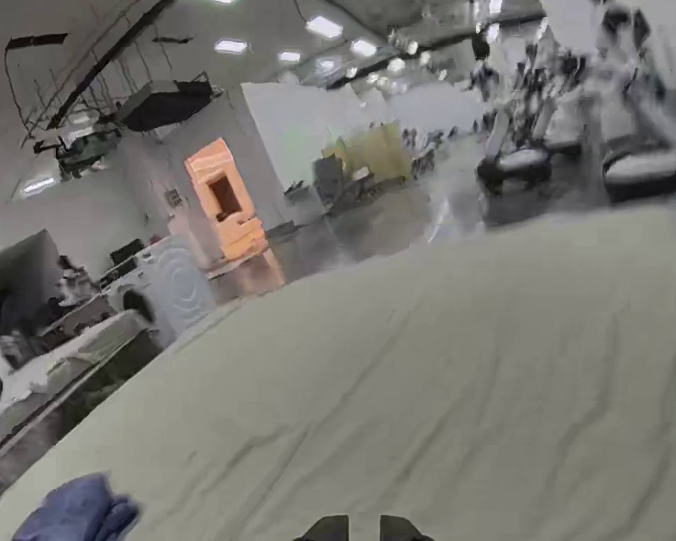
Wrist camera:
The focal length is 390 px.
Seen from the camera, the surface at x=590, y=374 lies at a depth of 359 millimetres.
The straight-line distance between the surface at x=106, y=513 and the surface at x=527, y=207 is 3324 millimetres.
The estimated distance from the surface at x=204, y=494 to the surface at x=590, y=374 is 485 millimetres.
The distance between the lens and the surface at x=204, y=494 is 418 millimetres.
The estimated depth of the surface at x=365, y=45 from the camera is 7336 millimetres.
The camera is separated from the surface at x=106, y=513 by 402 millimetres.
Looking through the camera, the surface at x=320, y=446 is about 432 millimetres away.
